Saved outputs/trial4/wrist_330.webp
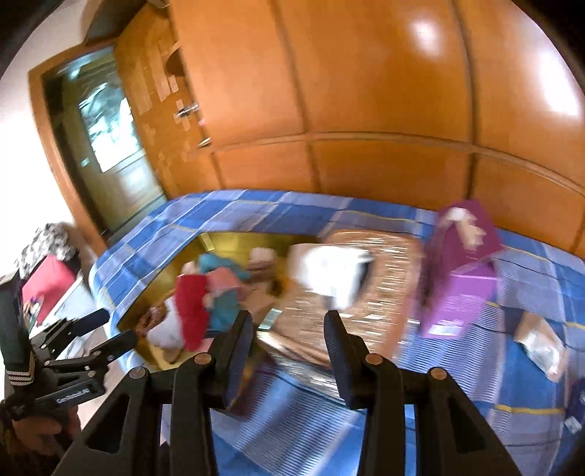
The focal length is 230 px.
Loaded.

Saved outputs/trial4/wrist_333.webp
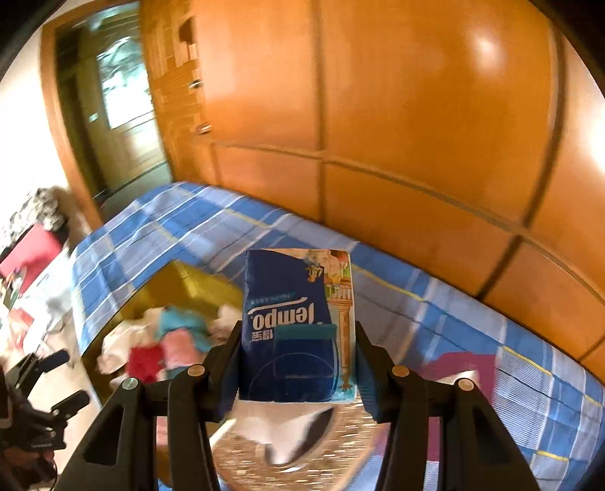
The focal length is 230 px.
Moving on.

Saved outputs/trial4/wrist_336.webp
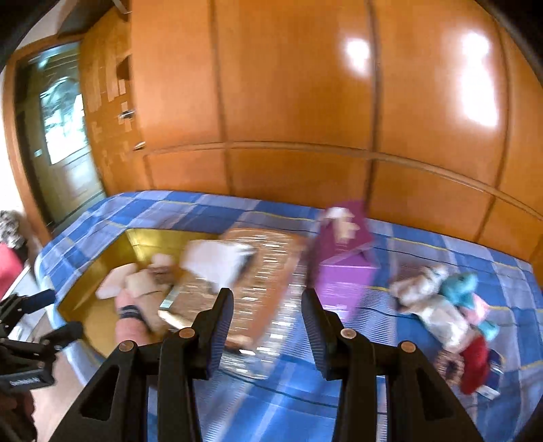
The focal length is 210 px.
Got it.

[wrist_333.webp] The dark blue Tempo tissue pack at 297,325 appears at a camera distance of 9 cm.
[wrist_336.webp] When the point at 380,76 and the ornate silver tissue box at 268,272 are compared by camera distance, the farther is the point at 380,76.
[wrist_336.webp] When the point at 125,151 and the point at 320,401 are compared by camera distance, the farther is the point at 125,151.
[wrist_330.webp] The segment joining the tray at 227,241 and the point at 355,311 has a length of 33 cm.
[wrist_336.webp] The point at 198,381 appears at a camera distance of 21 cm.
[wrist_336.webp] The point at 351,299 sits 23 cm from the camera.
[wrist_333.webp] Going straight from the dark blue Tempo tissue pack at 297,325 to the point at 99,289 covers 58 cm.
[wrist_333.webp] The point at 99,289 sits 41 cm from the camera.
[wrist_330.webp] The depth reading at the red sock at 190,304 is 26 cm.
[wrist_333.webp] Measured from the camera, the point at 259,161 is 52 cm away.
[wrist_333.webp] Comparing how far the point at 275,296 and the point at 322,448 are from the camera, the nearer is the point at 275,296.
